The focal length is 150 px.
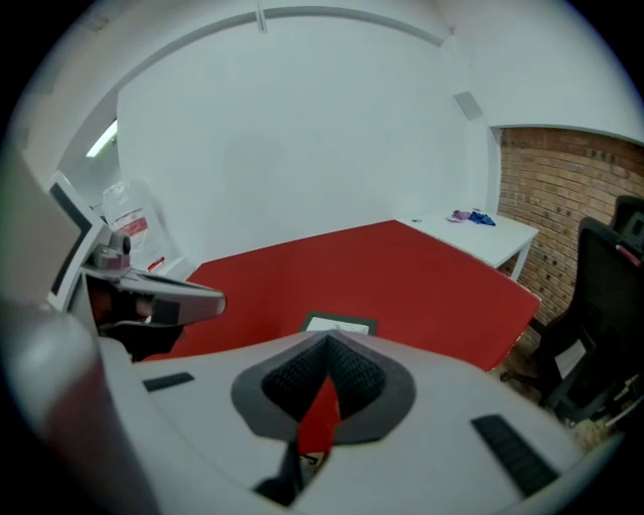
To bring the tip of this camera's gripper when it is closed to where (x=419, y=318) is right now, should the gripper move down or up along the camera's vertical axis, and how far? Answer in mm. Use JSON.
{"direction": "down", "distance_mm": 80}

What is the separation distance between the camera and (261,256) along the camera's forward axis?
2.276 feet

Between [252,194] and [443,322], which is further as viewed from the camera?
[252,194]

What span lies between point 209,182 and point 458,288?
1075 millimetres

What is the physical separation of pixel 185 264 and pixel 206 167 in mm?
545

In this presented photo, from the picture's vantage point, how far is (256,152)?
603mm

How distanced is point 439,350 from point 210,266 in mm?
974

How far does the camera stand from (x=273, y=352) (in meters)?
0.065

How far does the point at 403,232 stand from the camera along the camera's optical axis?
68.2cm

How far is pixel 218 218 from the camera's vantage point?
2.277ft

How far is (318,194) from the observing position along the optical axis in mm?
743

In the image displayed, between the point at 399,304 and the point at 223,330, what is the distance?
444mm

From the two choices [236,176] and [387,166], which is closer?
[236,176]

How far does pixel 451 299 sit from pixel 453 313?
1.81 inches

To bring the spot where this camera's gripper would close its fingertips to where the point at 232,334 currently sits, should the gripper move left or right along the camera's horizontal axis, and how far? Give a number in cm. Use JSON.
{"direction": "left", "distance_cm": 21.9}

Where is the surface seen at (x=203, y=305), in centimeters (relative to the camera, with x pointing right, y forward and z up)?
(-11.1, 11.4, -4.5)

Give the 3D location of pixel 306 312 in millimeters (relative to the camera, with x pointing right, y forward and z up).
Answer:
(-46, 356, -137)

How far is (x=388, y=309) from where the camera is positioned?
32.1 centimetres

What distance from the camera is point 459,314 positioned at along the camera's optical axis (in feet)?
0.845

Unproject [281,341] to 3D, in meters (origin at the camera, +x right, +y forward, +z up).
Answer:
(-0.026, 0.080, -0.050)

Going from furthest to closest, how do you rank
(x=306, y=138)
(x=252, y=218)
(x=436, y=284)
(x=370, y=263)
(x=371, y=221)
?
(x=371, y=221) → (x=252, y=218) → (x=306, y=138) → (x=370, y=263) → (x=436, y=284)

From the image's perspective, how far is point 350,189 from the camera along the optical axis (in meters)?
0.760

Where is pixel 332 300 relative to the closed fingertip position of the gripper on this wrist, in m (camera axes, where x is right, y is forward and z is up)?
(0.026, 0.273, -0.060)

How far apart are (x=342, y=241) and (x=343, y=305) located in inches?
15.27

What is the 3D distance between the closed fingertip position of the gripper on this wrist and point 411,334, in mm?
249

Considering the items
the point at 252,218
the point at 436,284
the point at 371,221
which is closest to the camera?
the point at 436,284

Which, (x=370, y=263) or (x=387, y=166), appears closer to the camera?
(x=370, y=263)
